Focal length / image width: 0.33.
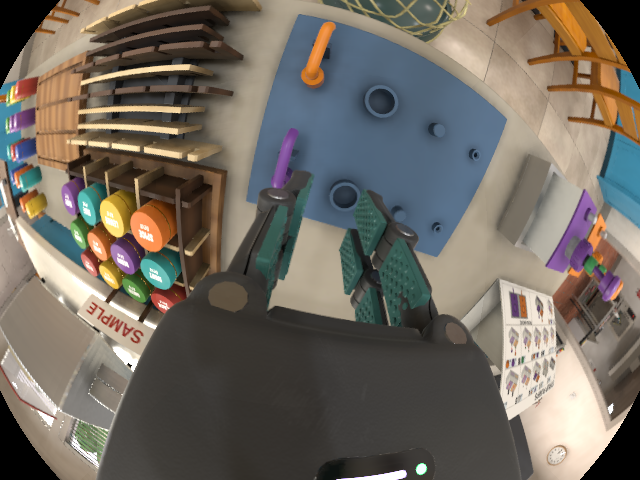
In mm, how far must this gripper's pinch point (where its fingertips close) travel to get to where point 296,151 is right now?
116

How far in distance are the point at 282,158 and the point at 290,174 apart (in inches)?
1.64

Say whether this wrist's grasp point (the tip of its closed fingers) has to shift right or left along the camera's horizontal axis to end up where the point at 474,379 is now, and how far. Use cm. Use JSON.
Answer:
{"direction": "right", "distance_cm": 2.9}

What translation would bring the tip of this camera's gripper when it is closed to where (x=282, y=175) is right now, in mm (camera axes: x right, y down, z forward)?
(-38, -49, 52)

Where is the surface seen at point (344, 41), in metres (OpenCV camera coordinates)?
(0.025, -0.199, 0.147)

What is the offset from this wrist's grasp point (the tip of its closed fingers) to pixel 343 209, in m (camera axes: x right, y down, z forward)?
(0.021, -0.027, 0.107)

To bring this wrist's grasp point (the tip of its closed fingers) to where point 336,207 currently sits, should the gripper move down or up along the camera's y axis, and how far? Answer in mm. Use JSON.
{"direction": "up", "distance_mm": 29}

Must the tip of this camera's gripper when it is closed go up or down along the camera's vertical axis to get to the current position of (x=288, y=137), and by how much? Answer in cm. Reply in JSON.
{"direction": "up", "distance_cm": 7.9}

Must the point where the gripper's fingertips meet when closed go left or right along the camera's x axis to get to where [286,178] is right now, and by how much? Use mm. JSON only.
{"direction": "left", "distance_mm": 38}

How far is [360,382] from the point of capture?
0.03m

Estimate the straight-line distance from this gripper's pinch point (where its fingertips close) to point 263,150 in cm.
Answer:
14.0

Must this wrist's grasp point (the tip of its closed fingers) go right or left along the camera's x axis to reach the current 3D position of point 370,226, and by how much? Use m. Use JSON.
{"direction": "right", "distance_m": 0.020}

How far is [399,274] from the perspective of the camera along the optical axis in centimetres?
7.4

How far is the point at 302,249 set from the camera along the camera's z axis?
0.956 ft

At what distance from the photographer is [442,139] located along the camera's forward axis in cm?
19.7

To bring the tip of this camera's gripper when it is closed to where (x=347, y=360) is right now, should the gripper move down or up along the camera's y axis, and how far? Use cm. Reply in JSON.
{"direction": "down", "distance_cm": 2.8}

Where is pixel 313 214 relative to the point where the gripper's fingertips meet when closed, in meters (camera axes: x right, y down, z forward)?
(-0.013, -0.023, 0.125)

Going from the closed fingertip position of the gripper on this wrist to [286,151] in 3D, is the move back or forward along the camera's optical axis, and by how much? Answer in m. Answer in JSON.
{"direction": "forward", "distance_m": 0.039}

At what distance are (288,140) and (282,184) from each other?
0.04 metres
